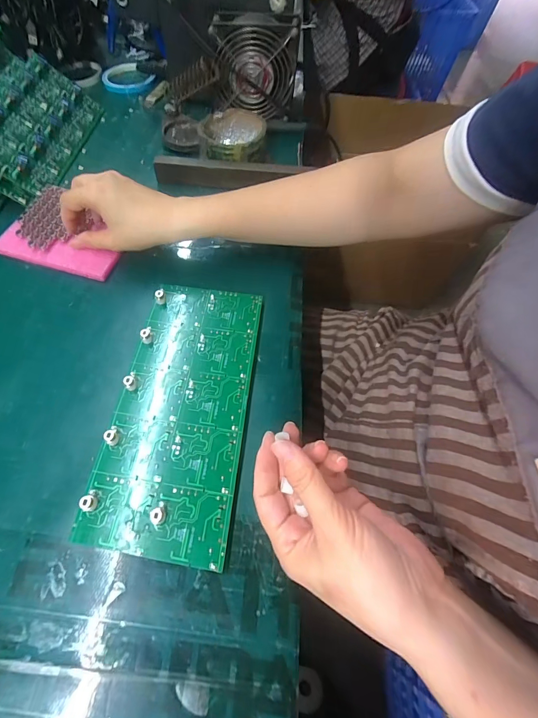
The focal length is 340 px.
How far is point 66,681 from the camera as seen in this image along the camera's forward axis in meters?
0.216

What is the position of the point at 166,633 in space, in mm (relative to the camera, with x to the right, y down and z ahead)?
(-68, 168, 232)

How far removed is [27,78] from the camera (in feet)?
1.244

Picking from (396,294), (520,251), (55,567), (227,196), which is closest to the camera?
(520,251)

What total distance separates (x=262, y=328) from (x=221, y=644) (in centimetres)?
23.2

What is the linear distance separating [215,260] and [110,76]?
43.3 centimetres

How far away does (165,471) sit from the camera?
10.35 inches

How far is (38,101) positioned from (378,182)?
18.07 inches

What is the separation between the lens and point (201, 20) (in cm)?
37.5

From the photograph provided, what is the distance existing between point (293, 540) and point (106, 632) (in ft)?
0.432

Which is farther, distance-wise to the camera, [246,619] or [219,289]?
[219,289]

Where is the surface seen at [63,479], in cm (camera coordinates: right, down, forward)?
(-16.1, 8.9, 26.0)

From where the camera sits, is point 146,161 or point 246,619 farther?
point 146,161

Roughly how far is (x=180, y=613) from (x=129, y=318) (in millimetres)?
237

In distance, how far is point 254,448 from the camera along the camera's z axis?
285 mm

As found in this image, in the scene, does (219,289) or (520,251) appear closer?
(520,251)

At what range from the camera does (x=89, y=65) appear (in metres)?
0.512

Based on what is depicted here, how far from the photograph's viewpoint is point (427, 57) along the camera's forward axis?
161.2 centimetres

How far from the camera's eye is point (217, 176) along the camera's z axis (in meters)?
0.403

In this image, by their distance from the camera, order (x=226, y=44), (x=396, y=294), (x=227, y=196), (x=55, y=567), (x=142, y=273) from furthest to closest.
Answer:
(x=396, y=294), (x=226, y=44), (x=142, y=273), (x=227, y=196), (x=55, y=567)

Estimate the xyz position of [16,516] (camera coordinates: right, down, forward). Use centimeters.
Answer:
(-18.7, 11.1, 24.6)

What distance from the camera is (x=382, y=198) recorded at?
309 millimetres

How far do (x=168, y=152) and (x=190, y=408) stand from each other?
36.8 cm
